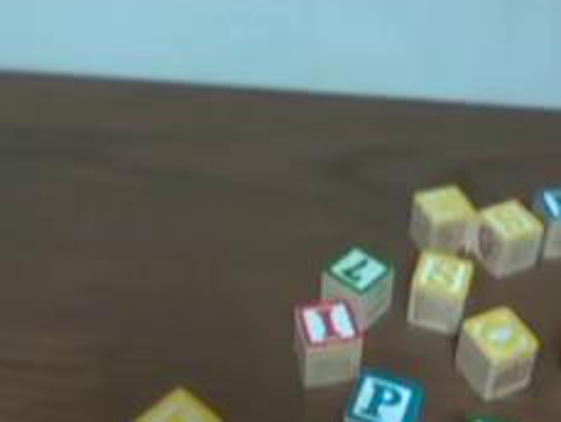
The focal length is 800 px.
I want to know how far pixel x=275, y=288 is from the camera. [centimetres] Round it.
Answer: 48
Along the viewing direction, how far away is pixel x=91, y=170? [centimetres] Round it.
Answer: 57
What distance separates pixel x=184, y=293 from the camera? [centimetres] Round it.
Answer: 47
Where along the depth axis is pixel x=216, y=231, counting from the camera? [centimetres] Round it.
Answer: 52
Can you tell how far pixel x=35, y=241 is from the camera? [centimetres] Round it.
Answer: 51
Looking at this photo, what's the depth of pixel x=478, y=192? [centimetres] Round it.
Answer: 55
